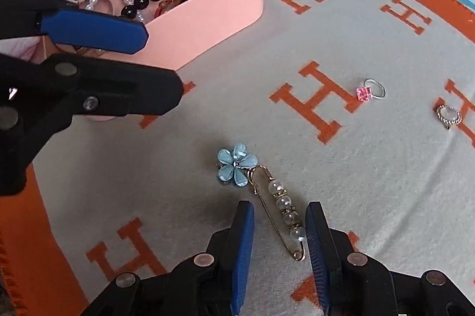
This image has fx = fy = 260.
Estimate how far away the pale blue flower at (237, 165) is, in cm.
15.5
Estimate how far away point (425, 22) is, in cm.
20.9
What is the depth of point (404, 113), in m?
0.170
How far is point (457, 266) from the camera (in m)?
0.127
